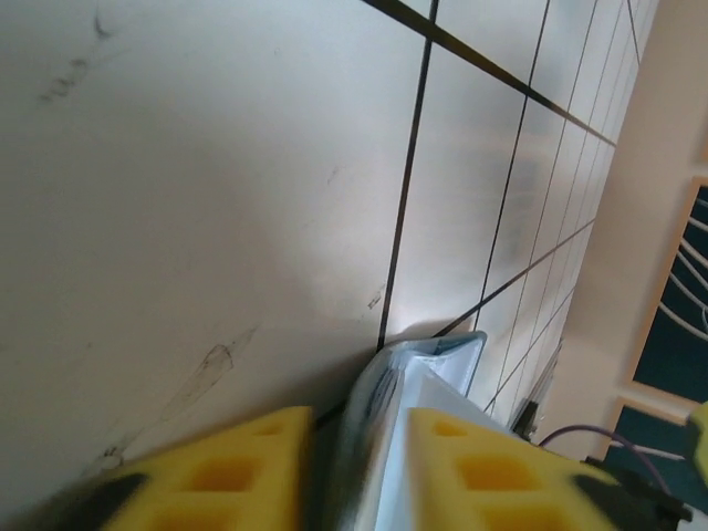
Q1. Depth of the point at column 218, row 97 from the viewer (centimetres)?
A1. It's about 6.4 centimetres away.

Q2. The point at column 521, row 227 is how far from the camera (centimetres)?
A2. Roughly 24.8 centimetres from the viewpoint.

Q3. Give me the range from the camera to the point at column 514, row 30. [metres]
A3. Looks like 0.156 metres.

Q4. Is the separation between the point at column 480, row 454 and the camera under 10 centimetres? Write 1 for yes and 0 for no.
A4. 1

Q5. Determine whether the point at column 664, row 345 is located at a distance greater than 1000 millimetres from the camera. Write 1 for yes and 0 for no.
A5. 0

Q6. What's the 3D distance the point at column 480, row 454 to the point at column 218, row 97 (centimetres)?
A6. It's about 6.8 centimetres.

